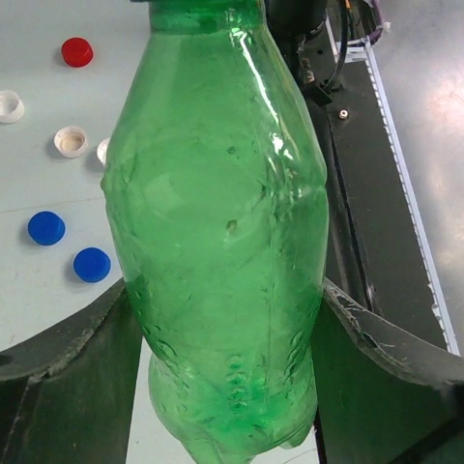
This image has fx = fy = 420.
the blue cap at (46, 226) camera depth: 38cm.
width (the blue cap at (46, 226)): 3cm.
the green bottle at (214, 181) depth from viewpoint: 9cm.
